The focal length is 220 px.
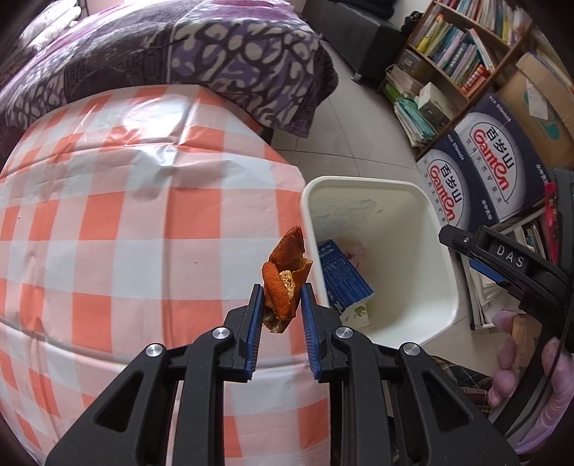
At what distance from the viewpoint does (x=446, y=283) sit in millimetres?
258

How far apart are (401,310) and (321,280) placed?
24.9cm

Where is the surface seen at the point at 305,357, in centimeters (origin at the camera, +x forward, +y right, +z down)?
(18.1, 2.1, 11.1)

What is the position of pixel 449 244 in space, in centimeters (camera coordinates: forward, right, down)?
(15.2, 14.5, 0.6)

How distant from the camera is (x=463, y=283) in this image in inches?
23.38

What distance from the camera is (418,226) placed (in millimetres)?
314

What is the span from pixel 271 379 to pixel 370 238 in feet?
1.151

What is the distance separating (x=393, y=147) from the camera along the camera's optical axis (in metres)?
0.752

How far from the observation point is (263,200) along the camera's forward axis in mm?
228

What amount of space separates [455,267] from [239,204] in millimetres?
783

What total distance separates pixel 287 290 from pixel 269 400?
129 mm

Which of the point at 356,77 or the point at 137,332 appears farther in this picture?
the point at 356,77

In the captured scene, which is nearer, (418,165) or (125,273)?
(125,273)

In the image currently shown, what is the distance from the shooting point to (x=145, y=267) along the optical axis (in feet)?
0.580

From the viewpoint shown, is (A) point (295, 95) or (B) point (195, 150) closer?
(B) point (195, 150)

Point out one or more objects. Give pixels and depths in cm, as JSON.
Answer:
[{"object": "dried orange peel", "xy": [285, 272], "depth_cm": 12.1}]

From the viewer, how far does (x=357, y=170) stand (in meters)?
0.648

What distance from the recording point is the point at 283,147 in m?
0.612
